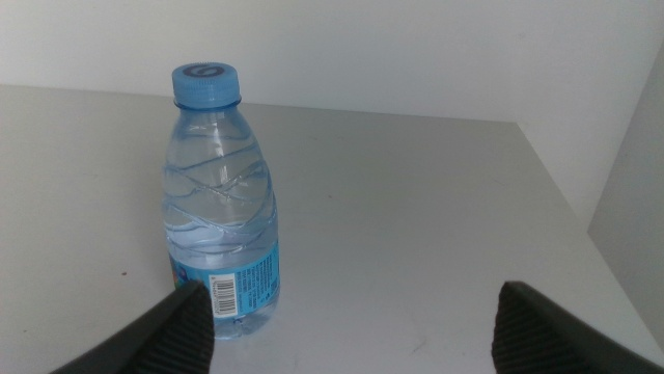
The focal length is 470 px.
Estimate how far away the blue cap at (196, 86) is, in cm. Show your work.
Actual span ≈ 3.0 cm
Endpoints: (173, 88), (238, 83)
Span in the image = √((238 - 173)² + (88 - 83)²) = 65 px
Depth = focal length · actual span / span in the image = 470 · 3.0 / 65 = 21.7 cm
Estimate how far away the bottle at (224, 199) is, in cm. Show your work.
Actual span ≈ 6.0 cm
Endpoints: (163, 203), (274, 197)
Span in the image = √((274 - 163)² + (203 - 197)²) = 111 px
Depth = focal length · actual span / span in the image = 470 · 6.0 / 111 = 25.4 cm
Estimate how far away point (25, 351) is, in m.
0.28
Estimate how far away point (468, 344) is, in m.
0.30
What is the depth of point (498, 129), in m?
0.63
